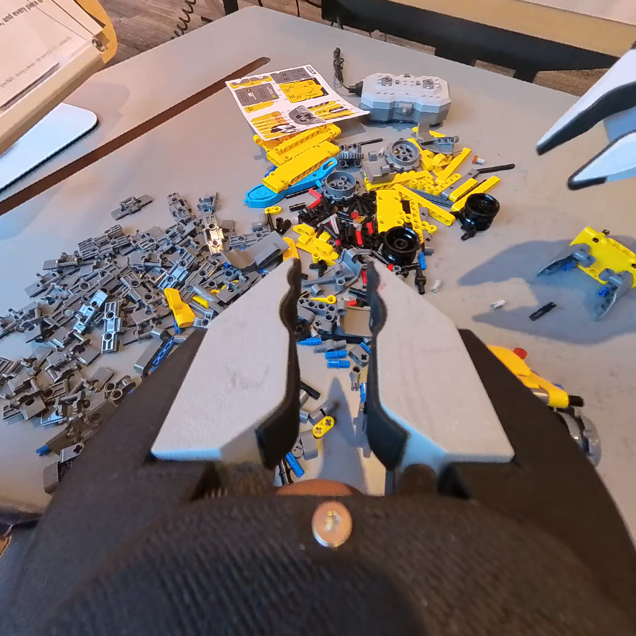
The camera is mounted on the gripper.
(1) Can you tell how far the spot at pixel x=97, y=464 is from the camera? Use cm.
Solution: 6.6 cm
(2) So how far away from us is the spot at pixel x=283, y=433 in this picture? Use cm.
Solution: 7.5 cm
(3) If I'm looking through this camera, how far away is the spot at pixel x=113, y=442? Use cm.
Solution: 6.9 cm
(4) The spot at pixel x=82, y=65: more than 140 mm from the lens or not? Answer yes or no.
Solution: yes
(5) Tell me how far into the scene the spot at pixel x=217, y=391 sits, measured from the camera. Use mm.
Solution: 78 mm
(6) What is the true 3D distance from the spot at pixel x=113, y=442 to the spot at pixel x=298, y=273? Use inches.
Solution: 3.1 in
